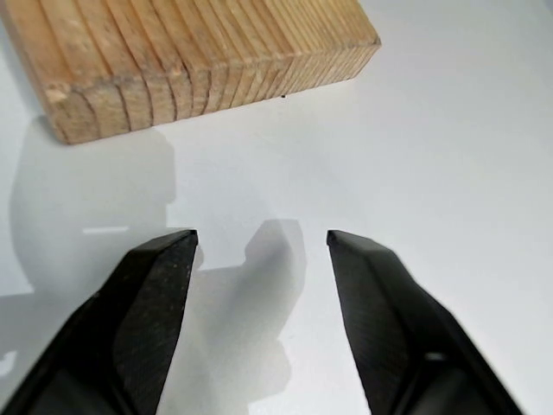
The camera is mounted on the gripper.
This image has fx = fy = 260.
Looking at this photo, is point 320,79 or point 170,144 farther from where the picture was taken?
Point 320,79.
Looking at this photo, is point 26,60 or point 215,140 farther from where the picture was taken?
Point 215,140.
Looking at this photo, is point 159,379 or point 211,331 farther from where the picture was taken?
Point 211,331.
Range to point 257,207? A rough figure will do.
Roughly 123 millimeters.
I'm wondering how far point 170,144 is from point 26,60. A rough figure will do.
Roughly 52 millimeters.
